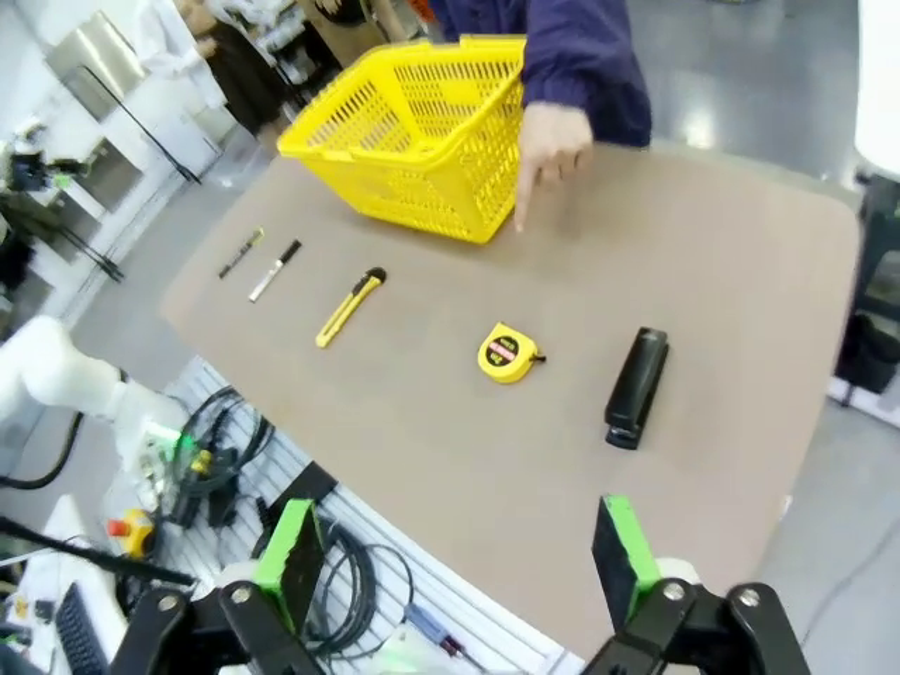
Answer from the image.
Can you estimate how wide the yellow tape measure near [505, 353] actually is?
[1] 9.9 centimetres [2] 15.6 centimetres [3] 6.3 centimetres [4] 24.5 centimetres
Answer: 3
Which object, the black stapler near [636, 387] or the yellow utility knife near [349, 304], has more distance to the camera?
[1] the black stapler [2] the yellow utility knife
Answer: 2
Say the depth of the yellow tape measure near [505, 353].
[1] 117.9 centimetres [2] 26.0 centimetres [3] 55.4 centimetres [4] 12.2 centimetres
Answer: 3
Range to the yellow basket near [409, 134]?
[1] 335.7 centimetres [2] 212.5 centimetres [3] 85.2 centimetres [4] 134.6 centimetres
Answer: 3
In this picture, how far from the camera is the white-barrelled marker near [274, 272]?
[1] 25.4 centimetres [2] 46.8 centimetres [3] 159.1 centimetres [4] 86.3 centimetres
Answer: 4
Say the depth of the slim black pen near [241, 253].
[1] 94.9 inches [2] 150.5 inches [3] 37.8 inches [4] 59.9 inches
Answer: 3
